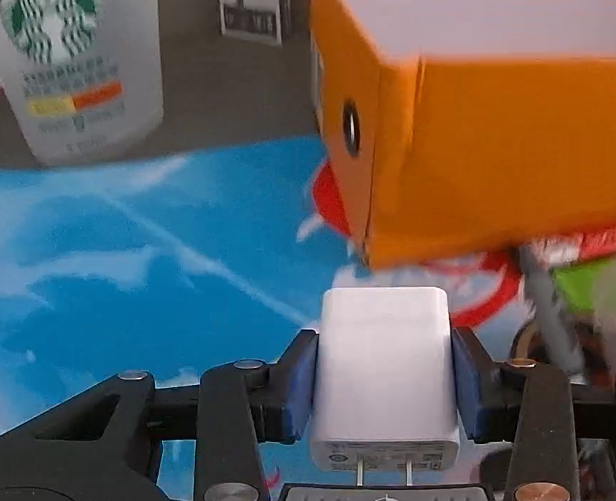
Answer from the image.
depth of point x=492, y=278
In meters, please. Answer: In camera coordinates, point x=492, y=278 has a depth of 0.242 m.
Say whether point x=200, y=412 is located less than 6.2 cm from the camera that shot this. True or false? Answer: false
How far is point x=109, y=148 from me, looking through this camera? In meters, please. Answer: The camera sees point x=109, y=148 at a depth of 0.341 m.
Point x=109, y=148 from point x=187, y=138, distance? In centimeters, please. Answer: A straight line from point x=109, y=148 to point x=187, y=138 would be 5.6 cm long.
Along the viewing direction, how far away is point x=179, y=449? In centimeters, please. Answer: In this image, the depth of point x=179, y=449 is roughly 18.5 cm.
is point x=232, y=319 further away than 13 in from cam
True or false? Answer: false
